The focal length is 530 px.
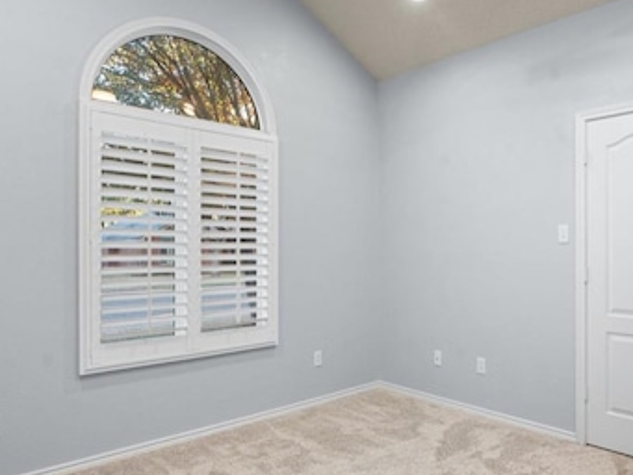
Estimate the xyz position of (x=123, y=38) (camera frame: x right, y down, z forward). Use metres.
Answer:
(-1.15, -1.21, 3.47)

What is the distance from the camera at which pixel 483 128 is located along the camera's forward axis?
12.8 ft

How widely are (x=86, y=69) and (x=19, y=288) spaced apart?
1305mm

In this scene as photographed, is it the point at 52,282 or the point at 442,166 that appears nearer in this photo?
the point at 52,282

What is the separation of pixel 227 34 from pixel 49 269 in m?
1.99

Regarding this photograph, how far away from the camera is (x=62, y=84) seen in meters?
3.26

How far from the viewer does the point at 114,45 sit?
344 centimetres

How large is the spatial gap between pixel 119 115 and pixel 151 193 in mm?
491

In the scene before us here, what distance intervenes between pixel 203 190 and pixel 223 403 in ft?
4.88

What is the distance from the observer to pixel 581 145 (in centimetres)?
327

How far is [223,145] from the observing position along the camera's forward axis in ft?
12.6

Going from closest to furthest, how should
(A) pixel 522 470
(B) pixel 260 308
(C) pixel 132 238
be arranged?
1. (A) pixel 522 470
2. (C) pixel 132 238
3. (B) pixel 260 308

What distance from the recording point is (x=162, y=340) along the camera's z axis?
354cm

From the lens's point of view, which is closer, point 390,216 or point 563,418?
point 563,418

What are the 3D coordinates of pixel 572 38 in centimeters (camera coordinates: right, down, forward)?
(168, -130, 335)

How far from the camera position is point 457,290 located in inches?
160

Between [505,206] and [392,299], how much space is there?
4.55ft

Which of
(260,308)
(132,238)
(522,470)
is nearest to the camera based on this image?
(522,470)

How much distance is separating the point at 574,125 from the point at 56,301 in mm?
3317

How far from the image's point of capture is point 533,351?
351cm

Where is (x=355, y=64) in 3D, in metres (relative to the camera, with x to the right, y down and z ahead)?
(0.36, -1.49, 4.65)

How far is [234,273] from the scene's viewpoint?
12.7 feet

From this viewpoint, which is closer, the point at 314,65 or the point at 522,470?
the point at 522,470
